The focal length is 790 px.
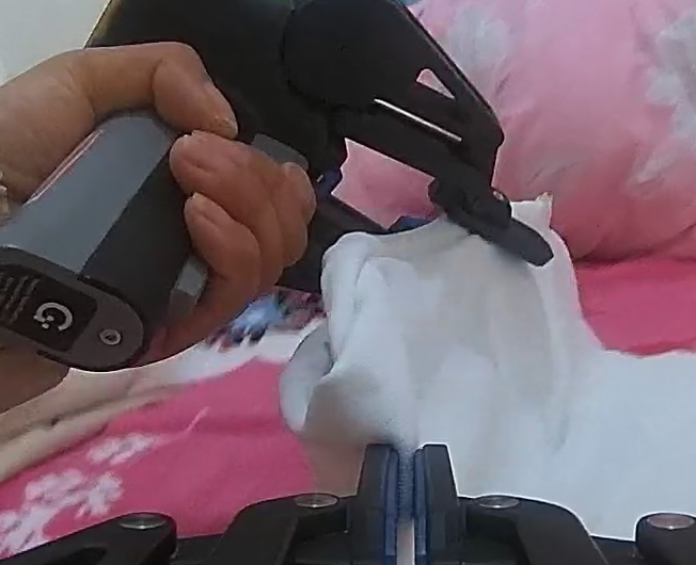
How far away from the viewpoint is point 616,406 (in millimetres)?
371

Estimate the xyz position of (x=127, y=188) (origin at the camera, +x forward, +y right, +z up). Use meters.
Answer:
(0.196, -0.056, 0.024)

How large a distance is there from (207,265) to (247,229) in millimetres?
15

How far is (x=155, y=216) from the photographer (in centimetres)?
19.7

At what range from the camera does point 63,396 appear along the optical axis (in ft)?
1.615

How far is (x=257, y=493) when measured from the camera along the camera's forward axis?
0.395 metres

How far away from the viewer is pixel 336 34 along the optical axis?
232mm

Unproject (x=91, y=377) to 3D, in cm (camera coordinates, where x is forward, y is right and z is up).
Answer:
(51.0, -17.1, -6.3)

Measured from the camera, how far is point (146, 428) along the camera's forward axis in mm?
490

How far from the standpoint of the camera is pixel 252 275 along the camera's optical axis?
0.215 m

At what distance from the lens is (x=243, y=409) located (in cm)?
48.6

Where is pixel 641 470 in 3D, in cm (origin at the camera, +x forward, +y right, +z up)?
(31.6, 12.3, -8.1)

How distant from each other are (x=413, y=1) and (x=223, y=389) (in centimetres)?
42.4

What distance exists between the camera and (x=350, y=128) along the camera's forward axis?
253 millimetres
